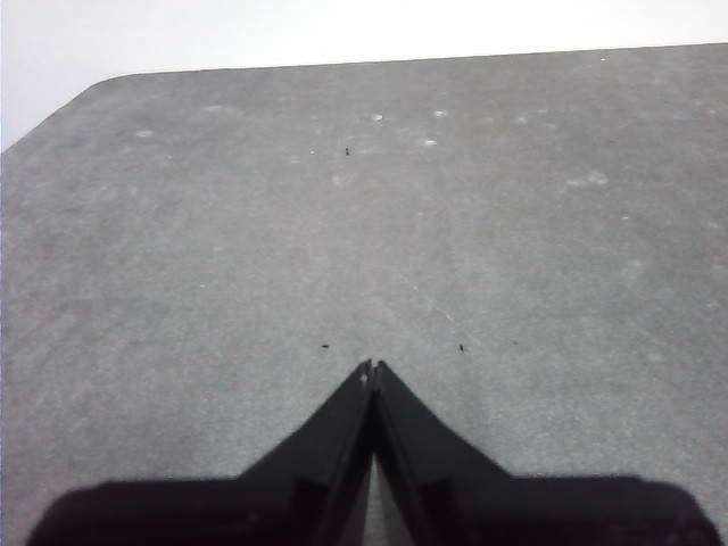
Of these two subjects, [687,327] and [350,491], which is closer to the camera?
[350,491]

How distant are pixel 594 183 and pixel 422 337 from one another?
21.4 cm

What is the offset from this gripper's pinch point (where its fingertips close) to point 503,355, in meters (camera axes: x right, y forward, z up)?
(0.067, 0.133, -0.015)

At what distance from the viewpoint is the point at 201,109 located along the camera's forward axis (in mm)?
578

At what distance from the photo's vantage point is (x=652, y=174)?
407 mm

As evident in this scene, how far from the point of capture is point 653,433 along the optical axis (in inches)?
8.88

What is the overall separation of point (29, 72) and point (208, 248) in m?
0.55

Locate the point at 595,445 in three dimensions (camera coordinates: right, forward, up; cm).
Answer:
(9.6, 22.3, -7.4)

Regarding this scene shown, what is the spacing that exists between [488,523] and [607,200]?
14.71 inches

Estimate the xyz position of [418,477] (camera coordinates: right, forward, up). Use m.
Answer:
(0.007, 0.078, -0.031)

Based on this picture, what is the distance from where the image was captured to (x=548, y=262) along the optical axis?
12.79 inches

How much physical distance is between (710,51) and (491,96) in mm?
316

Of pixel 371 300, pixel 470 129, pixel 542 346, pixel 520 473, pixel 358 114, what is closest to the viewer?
pixel 520 473

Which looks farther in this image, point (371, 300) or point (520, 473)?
point (371, 300)

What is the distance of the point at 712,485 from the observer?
20.6cm

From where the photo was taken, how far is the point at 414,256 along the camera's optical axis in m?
0.34

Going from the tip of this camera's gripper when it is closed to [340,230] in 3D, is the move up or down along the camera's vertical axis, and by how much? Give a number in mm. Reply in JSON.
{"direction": "up", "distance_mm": 58}

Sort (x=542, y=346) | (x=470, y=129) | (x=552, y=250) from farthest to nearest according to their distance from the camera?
(x=470, y=129) > (x=552, y=250) > (x=542, y=346)

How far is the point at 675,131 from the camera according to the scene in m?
0.47

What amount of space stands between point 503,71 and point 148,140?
0.41 metres

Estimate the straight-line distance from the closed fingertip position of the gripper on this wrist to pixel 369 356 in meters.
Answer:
0.14

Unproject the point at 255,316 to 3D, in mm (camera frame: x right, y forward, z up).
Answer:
(-68, 299, -25)

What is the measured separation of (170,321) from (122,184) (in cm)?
20.1

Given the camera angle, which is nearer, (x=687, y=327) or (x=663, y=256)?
(x=687, y=327)

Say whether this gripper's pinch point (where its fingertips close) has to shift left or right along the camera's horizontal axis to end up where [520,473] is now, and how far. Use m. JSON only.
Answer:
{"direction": "right", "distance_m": 0.061}

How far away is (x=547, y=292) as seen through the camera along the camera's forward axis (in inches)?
11.90

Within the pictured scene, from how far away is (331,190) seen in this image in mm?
416
